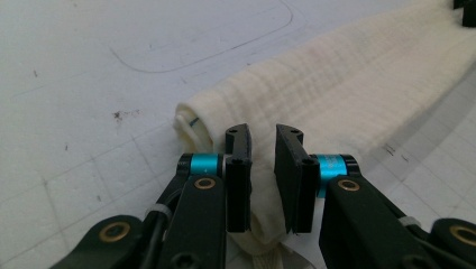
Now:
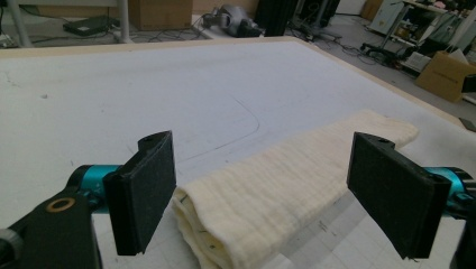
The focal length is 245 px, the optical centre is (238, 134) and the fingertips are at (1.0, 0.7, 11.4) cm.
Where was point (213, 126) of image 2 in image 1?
[229, 19]
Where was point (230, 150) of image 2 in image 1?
[253, 50]
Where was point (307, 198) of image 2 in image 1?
[369, 120]
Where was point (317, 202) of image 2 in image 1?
[386, 123]
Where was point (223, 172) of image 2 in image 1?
[247, 74]
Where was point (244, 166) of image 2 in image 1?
[278, 65]
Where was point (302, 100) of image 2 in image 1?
out of view
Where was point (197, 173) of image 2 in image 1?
[207, 80]
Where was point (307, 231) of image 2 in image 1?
[368, 158]
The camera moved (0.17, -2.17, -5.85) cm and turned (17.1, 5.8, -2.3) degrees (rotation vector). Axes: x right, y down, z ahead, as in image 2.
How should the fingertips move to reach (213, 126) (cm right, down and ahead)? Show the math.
Match in image 1: (229, 19)
Lens distortion: small
With the camera's turn undone = (229, 19) rotated by (-17.1, -5.8, 2.3) degrees = (209, 98)
Disparity in y = 98 - 126 = -28 px
Pixels from centre = 98 - 134 = -36 px
Depth = (focal length · move down - pixels from centre · move ahead) / disparity = (245 · (-2.17) - (-36) · (-5.85)) / (-28) = (-531.65 - 210.6) / (-28) = -742.25 / (-28) = 26.5 cm
Right of the camera = (x - centre x) · depth / focal length = (213 - 238) · 26.5 / 245 = -2.7 cm
Down from the camera = (y - centre y) · depth / focal length = (126 - 134) · 26.5 / 245 = -0.9 cm
From the fingertips = (right, down, depth) - fingertips = (-2.7, -0.9, 26.5) - (1.0, 0.7, 11.4) = (-3.7, -1.6, 15.1) cm
Between the fingers? no
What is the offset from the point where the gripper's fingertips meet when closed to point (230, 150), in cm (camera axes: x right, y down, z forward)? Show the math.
Match in image 1: (253, 50)
Lens distortion: small
With the camera's turn undone = (253, 50) rotated by (-17.1, -5.8, 2.3) degrees = (230, 126)
Disparity in y = 126 - 150 = -24 px
Pixels from centre = 126 - 134 = -8 px
Depth = (focal length · move down - pixels from centre · move ahead) / disparity = (245 · (-2.17) - (-8) · (-5.85)) / (-24) = (-531.65 - 46.8) / (-24) = -578.45 / (-24) = 24.1 cm
Right of the camera = (x - centre x) · depth / focal length = (230 - 238) · 24.1 / 245 = -0.8 cm
Down from the camera = (y - centre y) · depth / focal length = (150 - 134) · 24.1 / 245 = 1.6 cm
From the fingertips = (right, down, depth) - fingertips = (-0.8, 1.6, 24.1) - (1.0, 0.7, 11.4) = (-1.8, 0.9, 12.7) cm
Between the fingers? no
